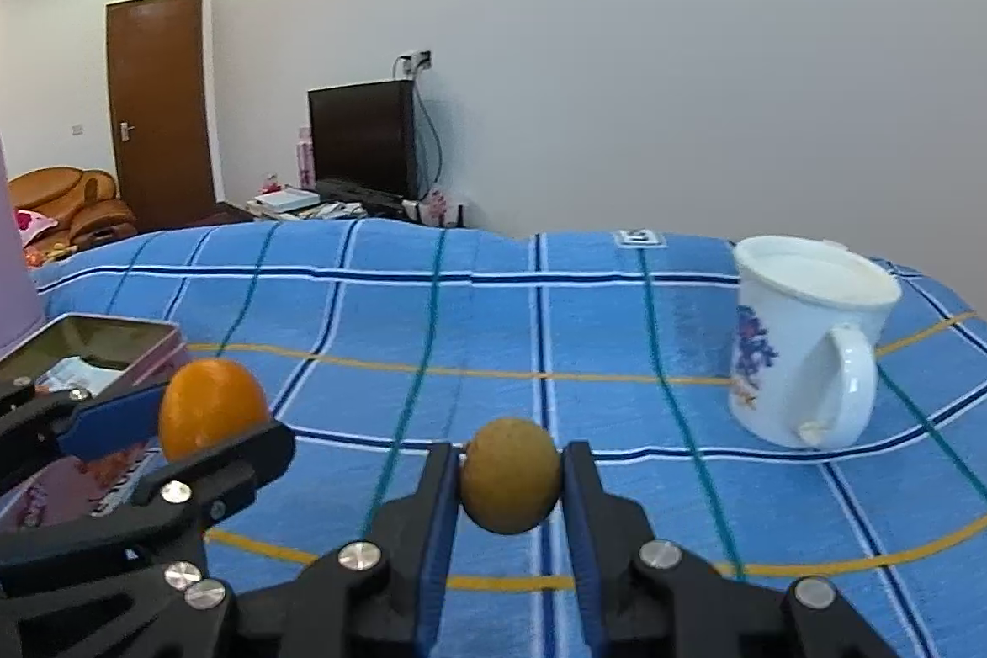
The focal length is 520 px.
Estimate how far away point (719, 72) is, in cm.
105.2
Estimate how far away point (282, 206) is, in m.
2.175
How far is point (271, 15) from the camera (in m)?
2.483
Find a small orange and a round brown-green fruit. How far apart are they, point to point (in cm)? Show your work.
Small orange: pixel (214, 400), depth ≈ 12.9 cm
Round brown-green fruit: pixel (512, 472), depth ≈ 11.0 cm
Difference across the image ≈ 8.5 cm
Depth difference = 12.9 − 11.0 = 1.9 cm
Total distance = √(difference across the image² + depth difference²) = √(8.5² + 1.9²) = 8.7 cm
